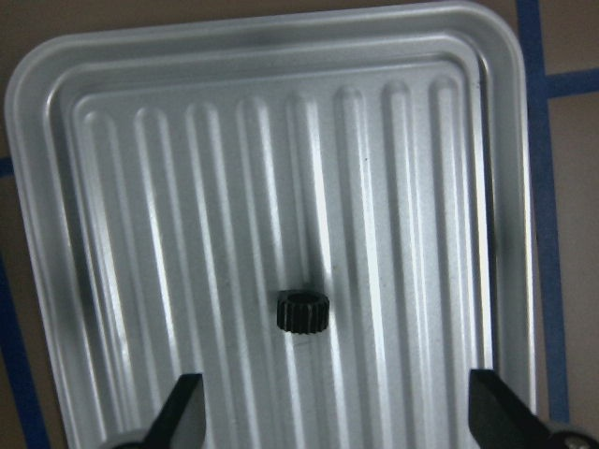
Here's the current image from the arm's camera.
> How do I reposition the tool tip sideways and up or down so it's aimed at the ribbed metal tray at x=211, y=167?
left: 49 mm and up: 78 mm
> How far forward is the ribbed metal tray at x=211, y=167, measured from the fingertips along where the gripper points?
29 mm
